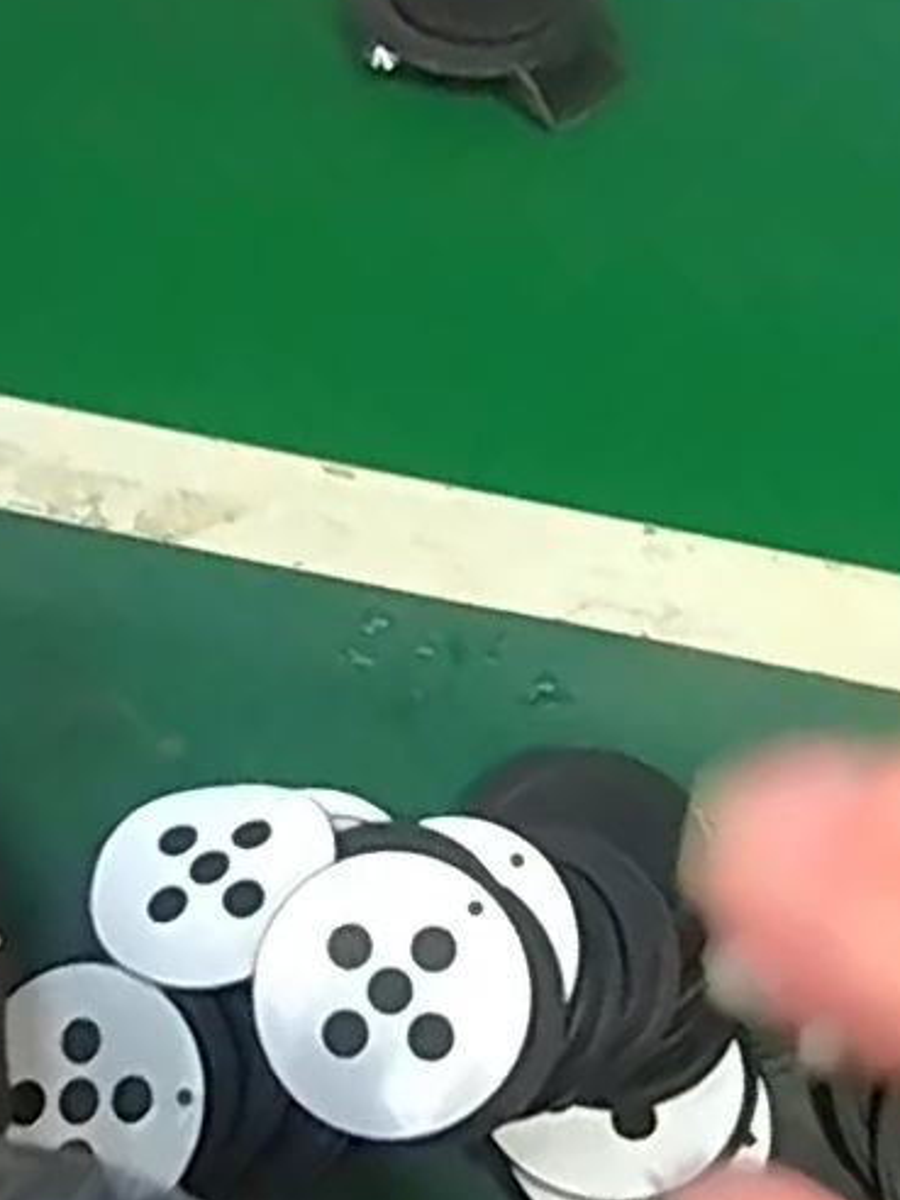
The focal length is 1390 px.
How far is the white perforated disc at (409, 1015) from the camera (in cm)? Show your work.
Opposite edges: (391, 848), (391, 1145)
Actual size: about 6.8 cm
Size in the image = 1145 - 848 = 297 px
Distance = focal length * actual size / size in the image = 1390 * 6.8 / 297 = 31.8 cm
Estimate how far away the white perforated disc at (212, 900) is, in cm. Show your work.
Opposite edges: (96, 861), (333, 861)
Actual size: about 5.9 cm
Size in the image = 333 - 96 = 237 px
Distance = focal length * actual size / size in the image = 1390 * 5.9 / 237 = 34.6 cm
